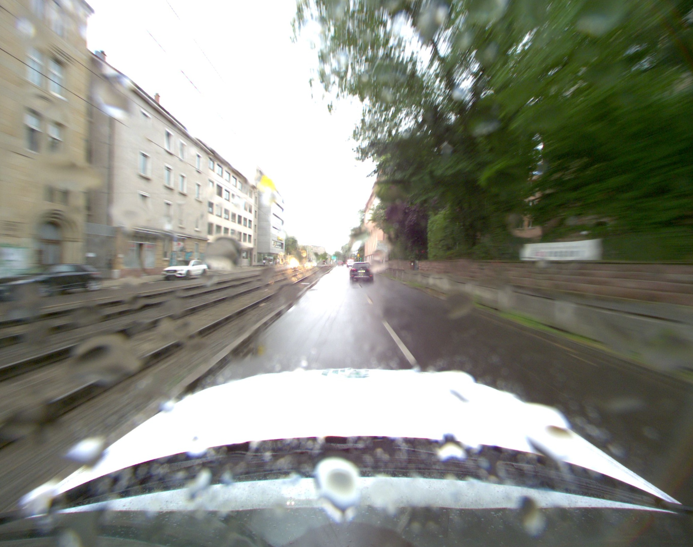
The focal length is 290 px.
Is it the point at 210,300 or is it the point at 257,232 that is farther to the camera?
the point at 257,232

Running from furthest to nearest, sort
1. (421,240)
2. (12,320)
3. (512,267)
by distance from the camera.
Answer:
(421,240) > (512,267) > (12,320)

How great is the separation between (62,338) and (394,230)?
30.9 metres

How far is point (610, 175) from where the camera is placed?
7.92 m

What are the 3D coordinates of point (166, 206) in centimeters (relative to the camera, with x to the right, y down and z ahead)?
(-1705, -626, 2703)

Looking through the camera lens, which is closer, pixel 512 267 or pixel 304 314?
pixel 304 314

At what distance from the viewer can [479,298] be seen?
920 cm

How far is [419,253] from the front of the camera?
2827 cm

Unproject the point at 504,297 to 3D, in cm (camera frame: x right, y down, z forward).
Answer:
(416, 61, 780)

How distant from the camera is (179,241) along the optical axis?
93.8ft

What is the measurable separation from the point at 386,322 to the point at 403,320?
25.4 inches

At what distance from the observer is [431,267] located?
20.3 meters

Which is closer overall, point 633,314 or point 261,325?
point 633,314

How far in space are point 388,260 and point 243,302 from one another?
101ft

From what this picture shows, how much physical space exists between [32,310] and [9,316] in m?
0.78

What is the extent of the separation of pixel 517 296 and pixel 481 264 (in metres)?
6.30

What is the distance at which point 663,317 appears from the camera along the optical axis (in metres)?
4.02

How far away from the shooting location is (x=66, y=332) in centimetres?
595

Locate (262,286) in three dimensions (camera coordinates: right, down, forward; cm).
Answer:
(-466, 71, 1605)

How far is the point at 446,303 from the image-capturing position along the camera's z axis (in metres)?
10.4

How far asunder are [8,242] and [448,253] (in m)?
23.5

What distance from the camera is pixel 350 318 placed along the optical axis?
770 cm

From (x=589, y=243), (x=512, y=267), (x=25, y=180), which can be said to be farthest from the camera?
(x=25, y=180)
